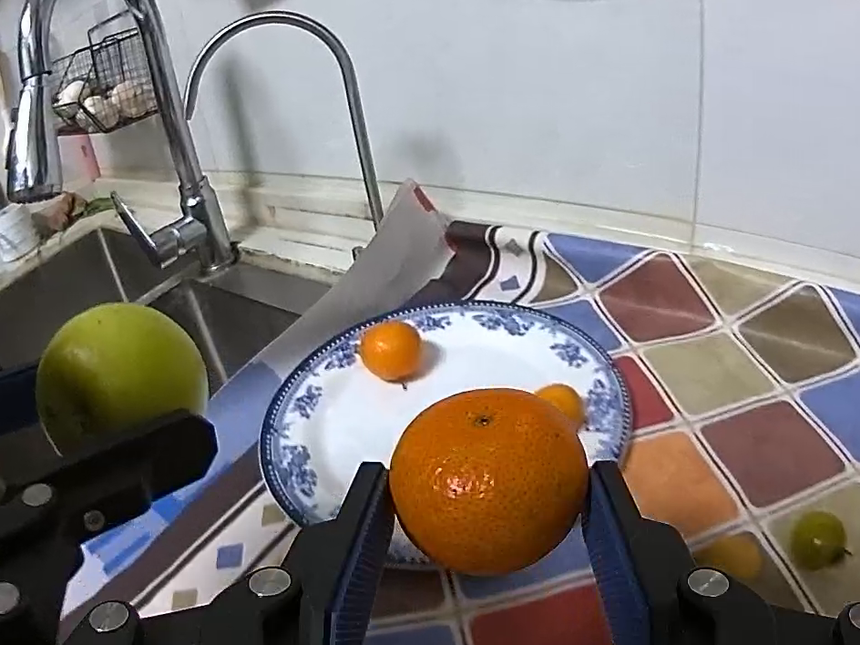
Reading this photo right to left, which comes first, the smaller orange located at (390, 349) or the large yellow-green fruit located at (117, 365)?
The smaller orange
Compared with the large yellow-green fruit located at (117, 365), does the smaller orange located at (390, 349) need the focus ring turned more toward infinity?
Yes
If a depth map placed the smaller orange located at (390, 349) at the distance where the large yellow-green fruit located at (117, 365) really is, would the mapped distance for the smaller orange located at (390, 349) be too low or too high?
Too low
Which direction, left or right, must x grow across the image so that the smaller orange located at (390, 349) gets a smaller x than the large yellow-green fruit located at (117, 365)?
Left
